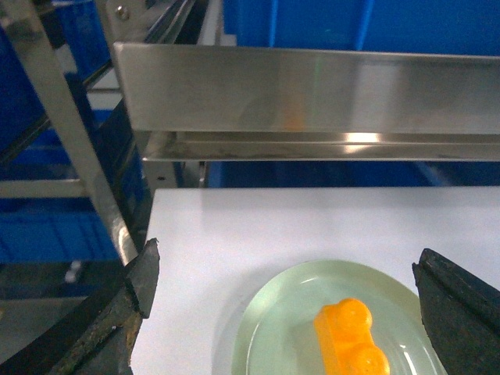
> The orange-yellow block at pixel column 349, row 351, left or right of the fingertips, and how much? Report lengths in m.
Right by 0.053 m.
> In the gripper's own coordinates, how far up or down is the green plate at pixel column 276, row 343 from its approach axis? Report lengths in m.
Down by 0.164 m.
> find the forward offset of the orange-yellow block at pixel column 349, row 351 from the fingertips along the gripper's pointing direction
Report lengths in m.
0.052 m.
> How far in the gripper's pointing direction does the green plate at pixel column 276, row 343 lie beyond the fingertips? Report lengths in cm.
8.4 cm.
